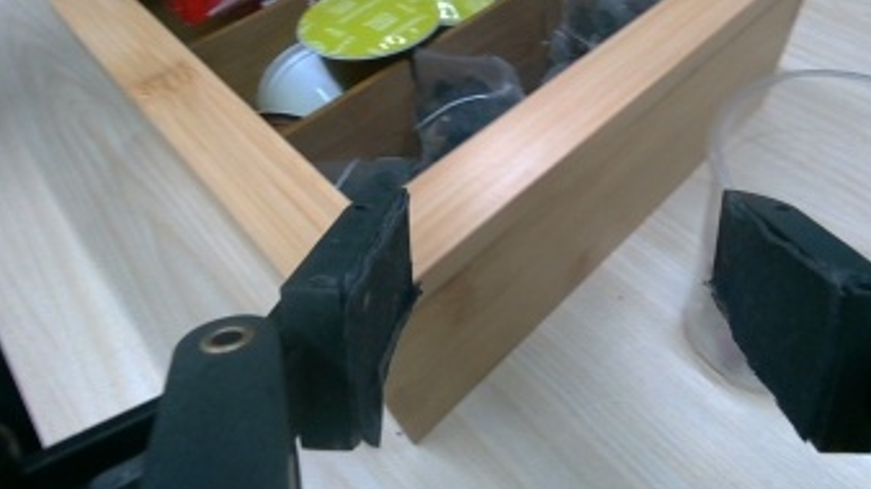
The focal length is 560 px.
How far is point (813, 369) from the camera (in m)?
0.07
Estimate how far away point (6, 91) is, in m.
0.32
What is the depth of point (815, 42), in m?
0.32
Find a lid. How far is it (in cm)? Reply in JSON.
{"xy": [369, 21], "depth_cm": 20.4}
